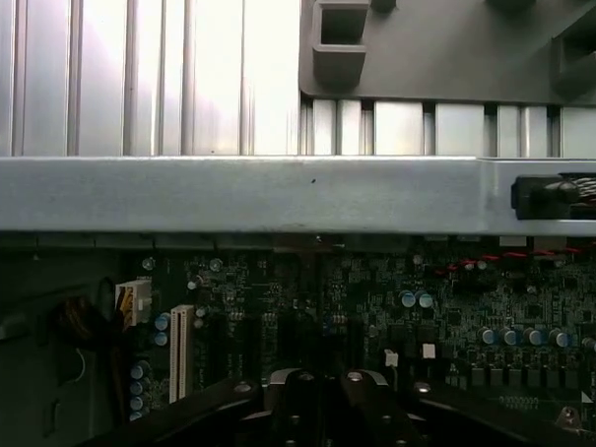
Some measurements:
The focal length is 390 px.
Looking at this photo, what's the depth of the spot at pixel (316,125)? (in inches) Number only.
10.0
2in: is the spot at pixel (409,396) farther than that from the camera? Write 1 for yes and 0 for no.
1
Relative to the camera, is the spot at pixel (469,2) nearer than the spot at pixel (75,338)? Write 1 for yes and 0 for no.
0
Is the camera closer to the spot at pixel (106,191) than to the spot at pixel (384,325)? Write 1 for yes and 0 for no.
1
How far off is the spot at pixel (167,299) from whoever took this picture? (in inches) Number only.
9.3
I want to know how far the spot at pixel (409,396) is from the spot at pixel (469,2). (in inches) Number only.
9.9
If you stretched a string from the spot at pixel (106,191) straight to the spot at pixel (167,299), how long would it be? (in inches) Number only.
6.5
